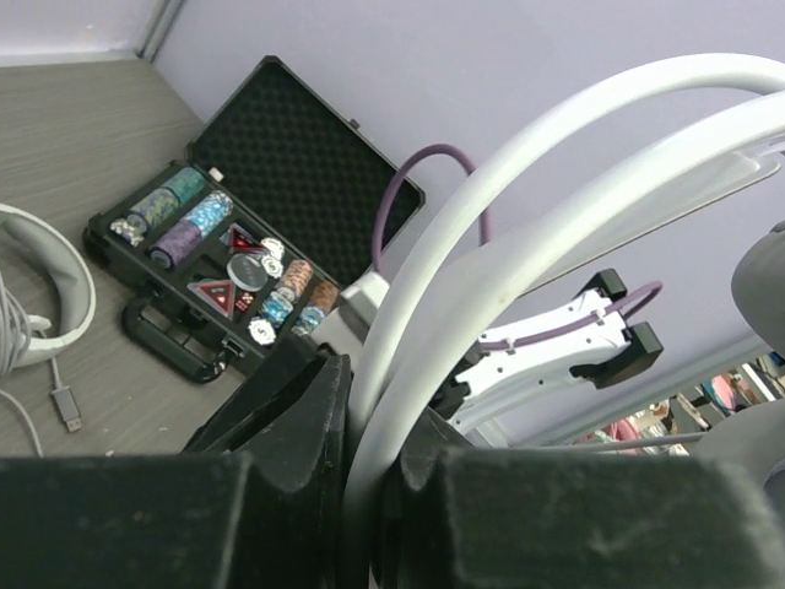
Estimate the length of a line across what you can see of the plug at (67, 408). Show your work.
True span ≈ 4.6 cm
Edges: (60, 388), (76, 429)
Span in pixels = √((76 - 60)² + (429 - 388)²) = 44 px
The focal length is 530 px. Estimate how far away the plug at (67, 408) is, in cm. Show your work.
Depth = focal length · true span / span in pixels = 530 · 4.6 / 44 = 55.4 cm
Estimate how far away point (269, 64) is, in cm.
80.1
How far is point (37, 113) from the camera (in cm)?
72.5
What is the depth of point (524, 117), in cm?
77.6
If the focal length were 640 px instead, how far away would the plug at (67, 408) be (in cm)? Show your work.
Depth = focal length · true span / span in pixels = 640 · 4.6 / 44 = 66.9 cm
